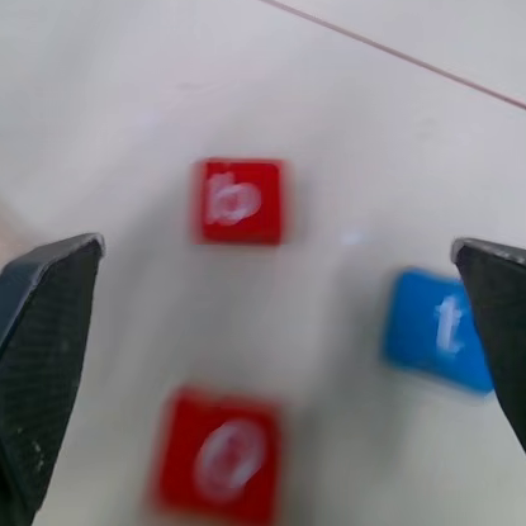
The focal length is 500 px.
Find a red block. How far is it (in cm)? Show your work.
Location: (218, 472)
Opposite edges: (164, 447), (279, 467)
Span in the image = sqrt((279 - 164)**2 + (467 - 447)**2) = 117 px
Physical span ~ 2.7 cm
Distance from the camera = focal length * physical span / span in the image = 500 * 2.7 / 117 = 11.5 cm
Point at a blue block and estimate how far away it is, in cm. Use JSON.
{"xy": [432, 337], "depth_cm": 13.2}
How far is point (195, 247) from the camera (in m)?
0.157
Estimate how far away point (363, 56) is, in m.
0.208
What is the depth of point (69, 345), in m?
0.083
